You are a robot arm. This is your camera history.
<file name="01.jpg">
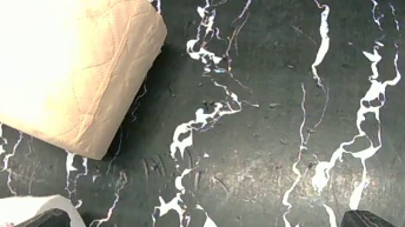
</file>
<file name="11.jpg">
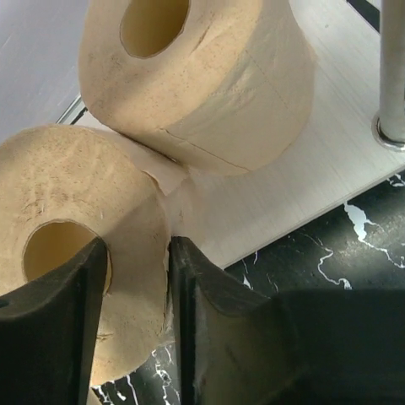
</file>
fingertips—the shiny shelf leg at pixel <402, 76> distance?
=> 122 mm
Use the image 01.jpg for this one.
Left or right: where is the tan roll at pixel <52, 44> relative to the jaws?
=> left
